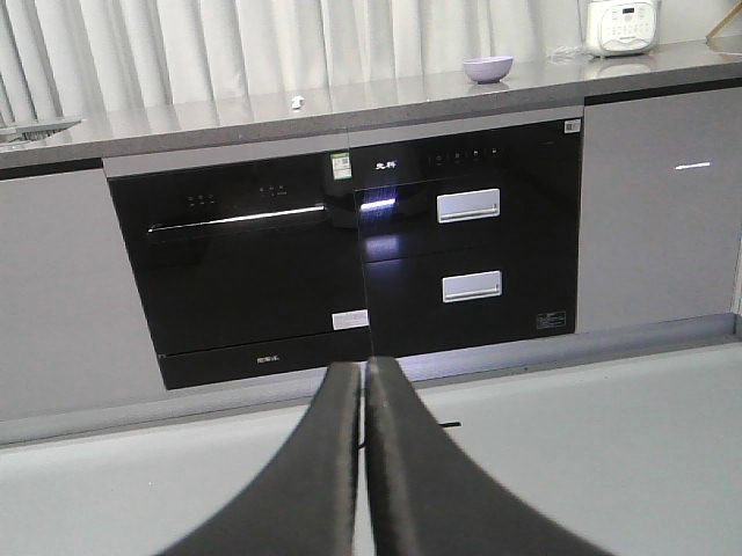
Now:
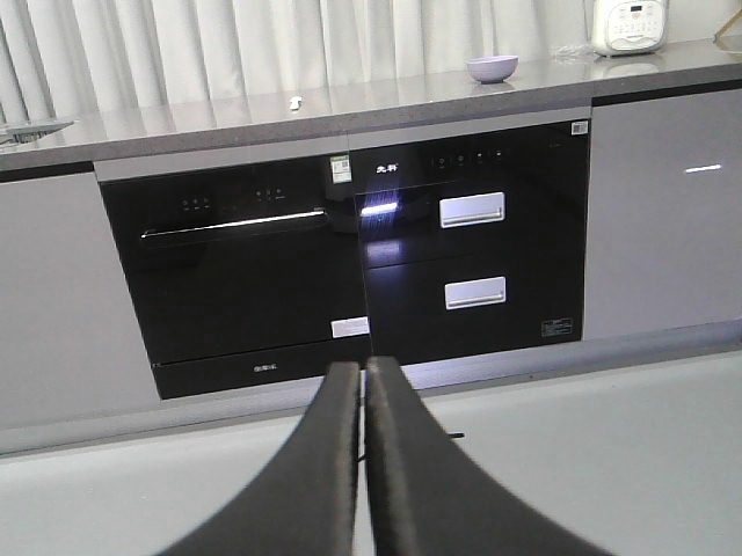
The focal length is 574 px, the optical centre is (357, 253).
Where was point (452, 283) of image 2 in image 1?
[449, 276]
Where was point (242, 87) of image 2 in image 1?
[245, 87]
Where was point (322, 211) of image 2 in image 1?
[323, 206]
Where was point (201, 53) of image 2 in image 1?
[205, 54]
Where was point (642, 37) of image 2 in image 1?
[634, 39]
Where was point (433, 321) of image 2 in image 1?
[430, 314]
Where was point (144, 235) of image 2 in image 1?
[151, 230]
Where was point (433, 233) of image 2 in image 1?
[430, 228]
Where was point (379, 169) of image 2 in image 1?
[378, 166]
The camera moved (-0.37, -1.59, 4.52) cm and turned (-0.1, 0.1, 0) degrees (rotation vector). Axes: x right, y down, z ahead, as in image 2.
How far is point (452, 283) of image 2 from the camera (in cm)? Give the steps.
Match in image 1: (449, 276)
Lens distortion: small
With the camera's turn undone = (449, 276) rotated by (0.1, -0.1, 0) degrees = (448, 275)
Parallax in y = 275 - 283 = -8 px, too small to triangulate
Estimated depth ≈ 151.2 cm
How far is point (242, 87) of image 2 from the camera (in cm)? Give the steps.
Match in image 1: (245, 87)
Lens distortion: small
With the camera's turn undone = (245, 87) rotated by (0.1, -0.1, 0) degrees = (244, 86)
Parallax in x = 244 - 242 = 2 px, too small to triangulate
Estimated depth ≈ 188.6 cm
